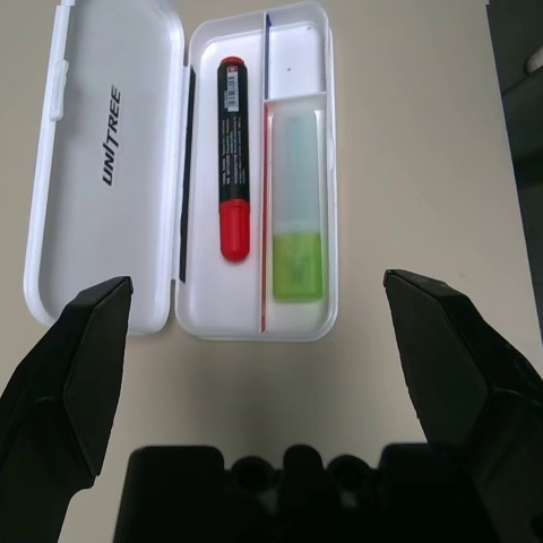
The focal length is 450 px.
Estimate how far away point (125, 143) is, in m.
0.238
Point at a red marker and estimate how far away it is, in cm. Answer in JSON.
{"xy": [232, 70], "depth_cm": 26.7}
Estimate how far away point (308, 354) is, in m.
0.233
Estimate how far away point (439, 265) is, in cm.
22.4
